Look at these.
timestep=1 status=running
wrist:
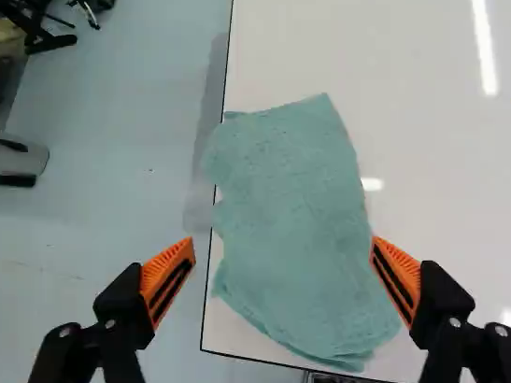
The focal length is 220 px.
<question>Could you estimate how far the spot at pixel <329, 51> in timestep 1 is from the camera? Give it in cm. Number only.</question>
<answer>25.4</answer>
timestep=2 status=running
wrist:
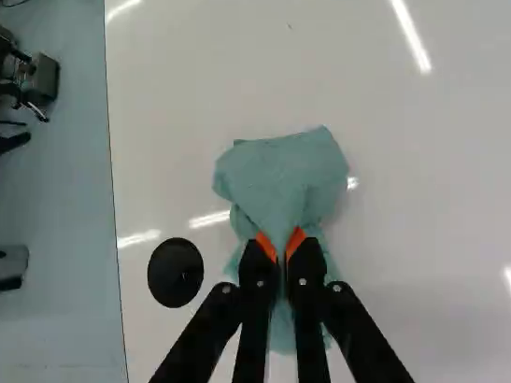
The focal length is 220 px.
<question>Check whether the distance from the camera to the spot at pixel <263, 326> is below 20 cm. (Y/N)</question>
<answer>Y</answer>
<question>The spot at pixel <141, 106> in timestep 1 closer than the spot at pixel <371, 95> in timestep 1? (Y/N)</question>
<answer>N</answer>
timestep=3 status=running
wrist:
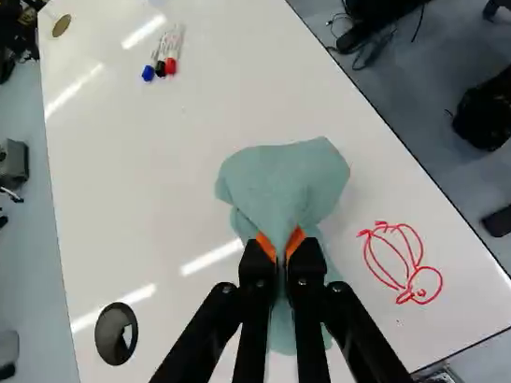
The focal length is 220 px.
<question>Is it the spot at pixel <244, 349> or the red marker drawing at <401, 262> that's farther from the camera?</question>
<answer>red marker drawing at <401, 262></answer>
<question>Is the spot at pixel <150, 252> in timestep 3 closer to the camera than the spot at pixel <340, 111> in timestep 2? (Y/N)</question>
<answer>N</answer>
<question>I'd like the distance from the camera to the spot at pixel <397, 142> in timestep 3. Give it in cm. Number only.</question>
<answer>27.1</answer>
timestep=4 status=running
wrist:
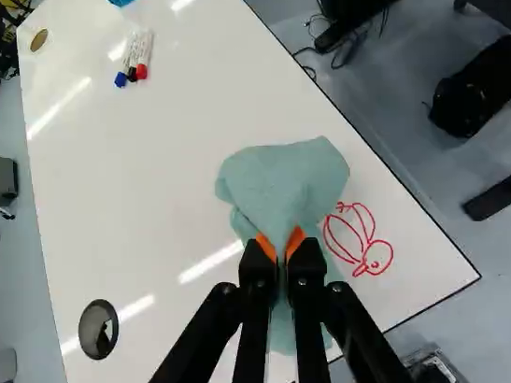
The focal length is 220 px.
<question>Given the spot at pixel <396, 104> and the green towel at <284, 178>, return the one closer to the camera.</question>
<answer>green towel at <284, 178></answer>
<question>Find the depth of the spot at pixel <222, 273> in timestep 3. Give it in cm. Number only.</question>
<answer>32.4</answer>
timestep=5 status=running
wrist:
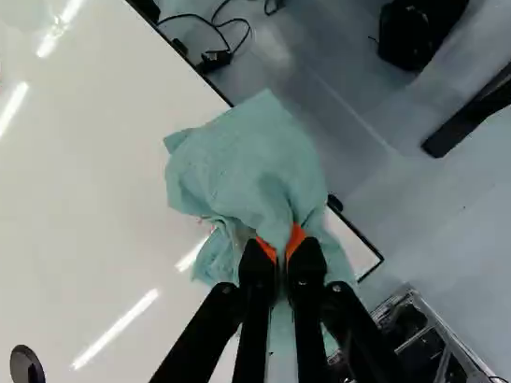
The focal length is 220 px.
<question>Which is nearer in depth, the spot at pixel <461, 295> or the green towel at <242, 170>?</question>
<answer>green towel at <242, 170></answer>
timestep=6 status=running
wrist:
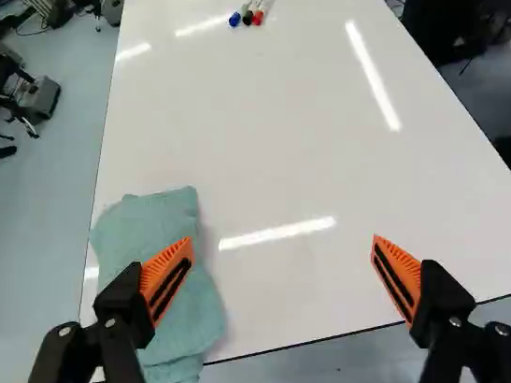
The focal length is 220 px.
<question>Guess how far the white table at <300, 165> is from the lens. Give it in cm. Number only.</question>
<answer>32.5</answer>
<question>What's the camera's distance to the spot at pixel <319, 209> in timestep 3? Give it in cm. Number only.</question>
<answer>18.3</answer>
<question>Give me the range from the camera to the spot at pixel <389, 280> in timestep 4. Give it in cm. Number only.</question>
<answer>24.0</answer>
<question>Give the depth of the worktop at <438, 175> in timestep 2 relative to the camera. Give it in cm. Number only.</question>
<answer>21.8</answer>
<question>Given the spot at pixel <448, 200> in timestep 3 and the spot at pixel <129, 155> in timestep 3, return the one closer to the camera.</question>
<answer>spot at pixel <448, 200> in timestep 3</answer>
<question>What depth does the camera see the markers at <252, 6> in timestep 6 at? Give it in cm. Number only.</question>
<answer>48.7</answer>
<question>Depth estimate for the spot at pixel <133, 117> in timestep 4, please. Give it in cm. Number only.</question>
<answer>46.9</answer>
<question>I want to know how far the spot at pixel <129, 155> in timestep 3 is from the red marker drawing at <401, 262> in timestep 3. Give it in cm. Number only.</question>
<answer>48.1</answer>
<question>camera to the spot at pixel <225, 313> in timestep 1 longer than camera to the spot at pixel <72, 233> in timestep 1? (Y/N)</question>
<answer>N</answer>
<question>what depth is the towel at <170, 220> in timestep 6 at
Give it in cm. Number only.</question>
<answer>32.0</answer>
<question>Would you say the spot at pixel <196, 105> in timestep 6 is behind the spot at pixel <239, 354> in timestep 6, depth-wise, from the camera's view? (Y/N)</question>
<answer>Y</answer>
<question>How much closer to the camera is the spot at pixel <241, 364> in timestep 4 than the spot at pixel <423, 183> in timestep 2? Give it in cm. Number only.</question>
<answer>13.3</answer>
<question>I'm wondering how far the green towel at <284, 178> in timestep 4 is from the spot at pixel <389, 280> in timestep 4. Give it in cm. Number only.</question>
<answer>18.1</answer>
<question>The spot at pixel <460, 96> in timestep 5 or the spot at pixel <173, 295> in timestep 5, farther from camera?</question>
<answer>spot at pixel <460, 96> in timestep 5</answer>
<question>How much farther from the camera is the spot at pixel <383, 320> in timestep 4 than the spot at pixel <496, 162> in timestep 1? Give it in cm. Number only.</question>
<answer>5.8</answer>
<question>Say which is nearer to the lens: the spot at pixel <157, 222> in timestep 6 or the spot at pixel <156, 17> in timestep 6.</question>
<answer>spot at pixel <157, 222> in timestep 6</answer>
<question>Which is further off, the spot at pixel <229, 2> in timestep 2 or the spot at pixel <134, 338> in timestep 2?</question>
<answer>spot at pixel <229, 2> in timestep 2</answer>
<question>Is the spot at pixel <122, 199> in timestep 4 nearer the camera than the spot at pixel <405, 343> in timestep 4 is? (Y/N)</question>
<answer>Y</answer>
